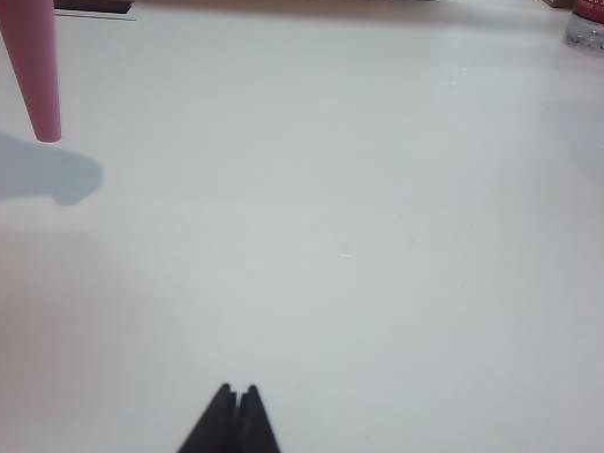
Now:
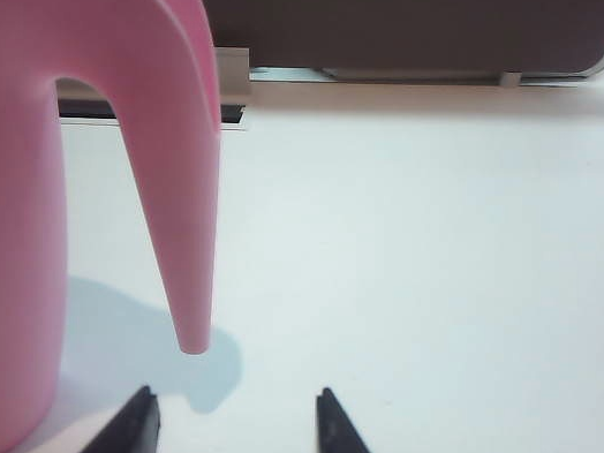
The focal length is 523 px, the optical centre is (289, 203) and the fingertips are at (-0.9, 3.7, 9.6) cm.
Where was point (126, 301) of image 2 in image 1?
[1, 136]
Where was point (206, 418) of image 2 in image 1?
[69, 208]
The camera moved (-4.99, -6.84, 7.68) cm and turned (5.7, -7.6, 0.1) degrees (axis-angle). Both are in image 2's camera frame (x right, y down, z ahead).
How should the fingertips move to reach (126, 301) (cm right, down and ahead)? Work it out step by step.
Same point in image 1: (1, 136)
Lens distortion: small
Corrected for the turn = (1, 136) rotated by (-5.7, 7.6, -0.1) degrees = (87, 191)
Disparity in y = 191 - 301 = -110 px
Pixels from centre = 191 - 203 = -12 px
Depth = (focal length * move down - pixels from centre * move ahead) / disparity = (523 * (-6.84) - (-12) * 7.68) / (-110) = (-3577.32 - (-92.16)) / (-110) = -3485.16 / (-110) = 31.7 cm
Right of the camera = (x - centre x) * depth / focal length = (126 - 289) * 31.7 / 523 = -9.9 cm
Down from the camera = (y - centre y) * depth / focal length = (301 - 203) * 31.7 / 523 = 5.9 cm
From the fingertips = (right, down, depth) - fingertips = (-9.9, 5.9, 31.7) - (-0.9, 3.7, 9.6) = (-9.0, 2.2, 22.1) cm
Between the fingers? no
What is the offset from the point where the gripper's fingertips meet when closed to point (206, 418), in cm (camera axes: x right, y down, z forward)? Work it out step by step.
Same point in image 1: (69, 208)
Lens distortion: small
Corrected for the turn = (69, 208) rotated by (-5.7, 7.6, -0.1) degrees = (146, 259)
Disparity in y = 259 - 418 = -159 px
Pixels from centre = 259 - 203 = 56 px
Depth = (focal length * move down - pixels from centre * move ahead) / disparity = (523 * (-6.84) - 56 * 7.68) / (-159) = (-3577.32 - 430.08) / (-159) = -4007.4 / (-159) = 25.2 cm
Right of the camera = (x - centre x) * depth / focal length = (206 - 289) * 25.2 / 523 = -4.0 cm
Down from the camera = (y - centre y) * depth / focal length = (418 - 203) * 25.2 / 523 = 10.4 cm
From the fingertips = (right, down, depth) - fingertips = (-4.0, 10.4, 25.2) - (-0.9, 3.7, 9.6) = (-3.1, 6.7, 15.6) cm
Between the fingers? no
